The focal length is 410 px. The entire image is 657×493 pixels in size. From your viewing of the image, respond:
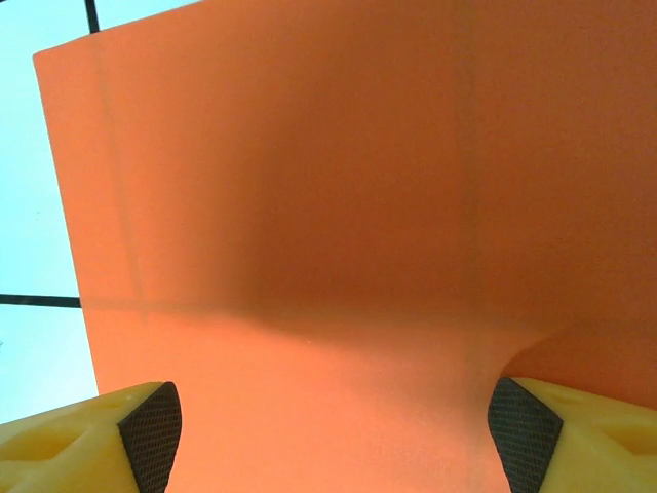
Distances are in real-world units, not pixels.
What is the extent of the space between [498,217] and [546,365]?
0.110 ft

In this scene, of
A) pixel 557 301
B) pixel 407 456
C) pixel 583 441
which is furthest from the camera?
pixel 407 456

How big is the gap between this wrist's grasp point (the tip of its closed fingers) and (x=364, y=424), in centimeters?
1.9

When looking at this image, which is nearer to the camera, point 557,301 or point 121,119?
point 557,301

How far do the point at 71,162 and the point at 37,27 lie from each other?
0.133 ft

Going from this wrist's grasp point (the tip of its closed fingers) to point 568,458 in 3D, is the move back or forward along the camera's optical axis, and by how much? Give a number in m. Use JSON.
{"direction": "back", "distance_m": 0.028}

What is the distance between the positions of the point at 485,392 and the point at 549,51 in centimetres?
7.2

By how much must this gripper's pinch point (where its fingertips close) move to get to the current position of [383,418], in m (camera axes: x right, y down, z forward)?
(0.012, 0.008, 0.010)

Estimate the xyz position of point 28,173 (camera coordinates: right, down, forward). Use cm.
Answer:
(-10.1, -2.6, 13.6)

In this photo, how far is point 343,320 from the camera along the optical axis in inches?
4.03

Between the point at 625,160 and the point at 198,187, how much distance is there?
0.098 meters

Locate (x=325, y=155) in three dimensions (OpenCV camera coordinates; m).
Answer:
(-0.001, -0.022, 0.096)

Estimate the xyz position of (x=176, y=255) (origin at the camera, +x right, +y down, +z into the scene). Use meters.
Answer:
(-0.045, 0.001, 0.118)

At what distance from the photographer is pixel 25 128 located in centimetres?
13.2

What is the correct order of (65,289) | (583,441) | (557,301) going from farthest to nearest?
1. (65,289)
2. (557,301)
3. (583,441)

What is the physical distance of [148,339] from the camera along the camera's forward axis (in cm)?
13.0

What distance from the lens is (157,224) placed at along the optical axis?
0.390ft

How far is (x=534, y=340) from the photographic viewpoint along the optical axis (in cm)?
8.6

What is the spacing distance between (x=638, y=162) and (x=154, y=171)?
0.115m

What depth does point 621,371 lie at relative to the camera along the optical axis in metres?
0.081

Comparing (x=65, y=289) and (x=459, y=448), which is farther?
(x=65, y=289)

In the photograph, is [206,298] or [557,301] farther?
[206,298]

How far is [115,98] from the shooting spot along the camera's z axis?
116 mm

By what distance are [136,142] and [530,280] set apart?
10.9cm

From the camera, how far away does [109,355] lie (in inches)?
5.45

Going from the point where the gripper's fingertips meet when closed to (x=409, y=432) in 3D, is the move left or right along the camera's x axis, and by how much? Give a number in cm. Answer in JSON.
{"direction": "right", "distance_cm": 1.8}

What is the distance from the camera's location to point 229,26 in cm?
9.8
